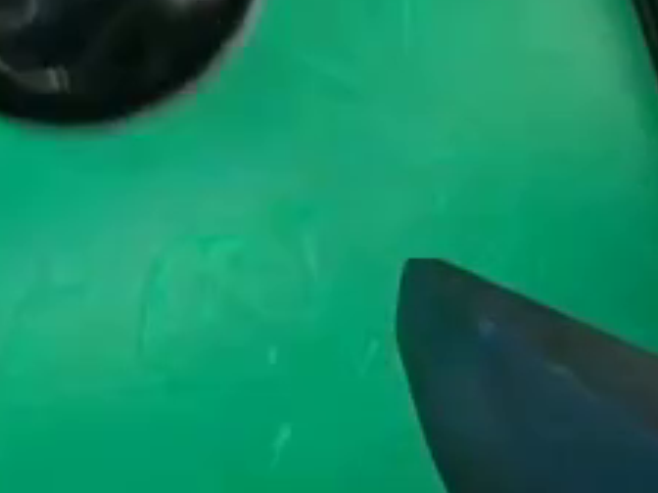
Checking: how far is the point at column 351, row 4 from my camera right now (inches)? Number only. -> 11.2
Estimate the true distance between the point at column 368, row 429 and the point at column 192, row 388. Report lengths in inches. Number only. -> 2.2
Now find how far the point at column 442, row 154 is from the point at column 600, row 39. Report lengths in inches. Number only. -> 2.2
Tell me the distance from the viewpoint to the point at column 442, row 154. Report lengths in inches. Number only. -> 11.8
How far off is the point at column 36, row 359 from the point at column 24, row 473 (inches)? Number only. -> 1.6
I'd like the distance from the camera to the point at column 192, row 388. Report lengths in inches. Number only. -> 12.1
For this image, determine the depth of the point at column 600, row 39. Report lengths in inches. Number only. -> 11.8
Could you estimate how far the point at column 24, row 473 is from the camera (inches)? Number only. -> 12.0
